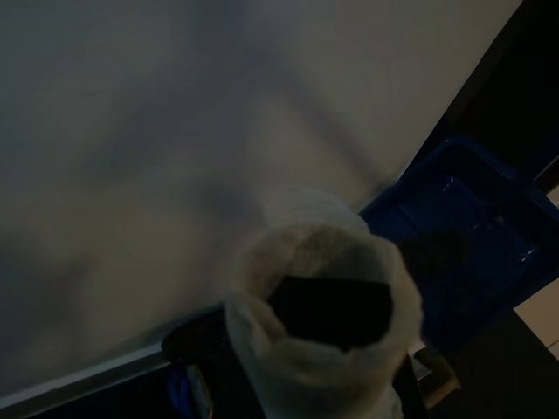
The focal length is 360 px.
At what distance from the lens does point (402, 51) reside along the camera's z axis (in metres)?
0.347

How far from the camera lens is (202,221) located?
1.357ft

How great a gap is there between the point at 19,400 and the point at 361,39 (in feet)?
2.281

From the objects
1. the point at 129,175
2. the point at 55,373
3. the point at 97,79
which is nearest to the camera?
the point at 97,79

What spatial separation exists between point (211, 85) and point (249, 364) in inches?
10.46

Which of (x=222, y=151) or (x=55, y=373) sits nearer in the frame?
(x=222, y=151)

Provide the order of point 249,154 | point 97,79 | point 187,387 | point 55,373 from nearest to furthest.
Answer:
point 97,79 < point 249,154 < point 55,373 < point 187,387

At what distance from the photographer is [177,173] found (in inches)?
13.69

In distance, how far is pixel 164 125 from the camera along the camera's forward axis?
0.302 metres

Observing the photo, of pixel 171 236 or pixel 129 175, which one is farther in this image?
pixel 171 236

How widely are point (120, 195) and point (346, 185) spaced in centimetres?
28.4

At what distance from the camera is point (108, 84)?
257mm

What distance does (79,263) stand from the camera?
0.381m

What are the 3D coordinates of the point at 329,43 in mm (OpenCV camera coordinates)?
(41, -145, 308)

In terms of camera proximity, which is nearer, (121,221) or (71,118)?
(71,118)

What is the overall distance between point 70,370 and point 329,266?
0.632 m

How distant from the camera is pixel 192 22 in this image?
0.821 feet

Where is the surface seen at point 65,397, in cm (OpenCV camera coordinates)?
(-36.2, 31.4, 58.9)

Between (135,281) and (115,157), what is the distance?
200 mm

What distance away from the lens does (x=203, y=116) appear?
0.312m

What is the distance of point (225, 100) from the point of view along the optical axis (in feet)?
1.017

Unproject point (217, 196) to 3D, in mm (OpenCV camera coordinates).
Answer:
(-72, -14, 395)

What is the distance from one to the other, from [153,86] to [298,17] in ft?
0.415
